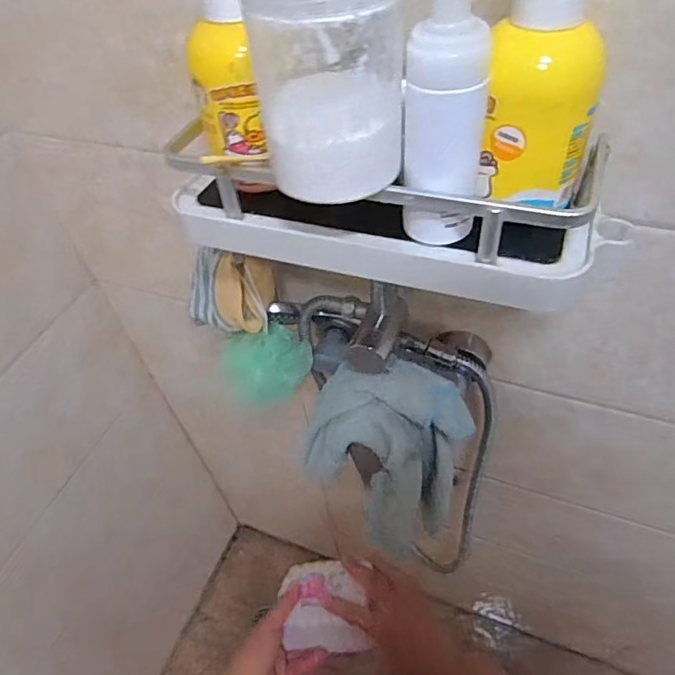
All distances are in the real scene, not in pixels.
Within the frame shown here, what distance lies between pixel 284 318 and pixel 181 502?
698 mm

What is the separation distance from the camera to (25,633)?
0.839 metres

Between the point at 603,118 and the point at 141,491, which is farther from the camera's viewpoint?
the point at 141,491

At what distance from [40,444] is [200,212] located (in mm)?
543

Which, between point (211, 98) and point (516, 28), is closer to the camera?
point (516, 28)

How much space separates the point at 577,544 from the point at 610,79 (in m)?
0.955

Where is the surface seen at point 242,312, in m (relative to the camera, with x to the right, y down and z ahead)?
(-0.090, -0.024, 0.498)

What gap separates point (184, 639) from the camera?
1.257 metres

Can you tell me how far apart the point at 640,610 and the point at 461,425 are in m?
0.879

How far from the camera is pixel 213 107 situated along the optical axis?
356 mm

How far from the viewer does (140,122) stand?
1.632ft

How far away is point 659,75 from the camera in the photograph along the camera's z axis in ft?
1.074

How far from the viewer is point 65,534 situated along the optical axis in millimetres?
853

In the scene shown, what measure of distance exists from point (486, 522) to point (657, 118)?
96.3 centimetres

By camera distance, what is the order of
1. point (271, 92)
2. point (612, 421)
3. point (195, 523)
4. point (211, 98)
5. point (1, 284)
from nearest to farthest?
point (271, 92), point (211, 98), point (612, 421), point (1, 284), point (195, 523)

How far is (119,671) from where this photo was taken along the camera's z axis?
1.088 metres

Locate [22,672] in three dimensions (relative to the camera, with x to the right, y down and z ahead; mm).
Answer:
(-516, 549, 861)

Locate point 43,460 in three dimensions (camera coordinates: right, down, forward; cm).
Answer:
(-43.0, 18.0, 76.7)

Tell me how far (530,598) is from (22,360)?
43.85 inches

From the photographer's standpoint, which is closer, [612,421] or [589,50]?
[589,50]

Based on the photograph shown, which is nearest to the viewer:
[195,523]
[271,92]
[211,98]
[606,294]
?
[271,92]

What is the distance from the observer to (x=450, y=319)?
0.559 m

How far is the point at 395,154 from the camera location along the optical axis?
0.315 m
